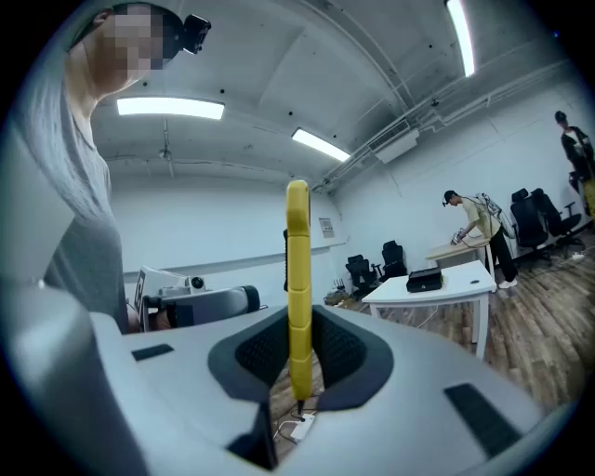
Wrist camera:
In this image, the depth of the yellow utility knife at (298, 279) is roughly 0.09 metres.
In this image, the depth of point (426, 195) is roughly 2.13 metres.
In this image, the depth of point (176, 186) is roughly 1.83 metres.
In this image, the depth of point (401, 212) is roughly 2.57 metres.
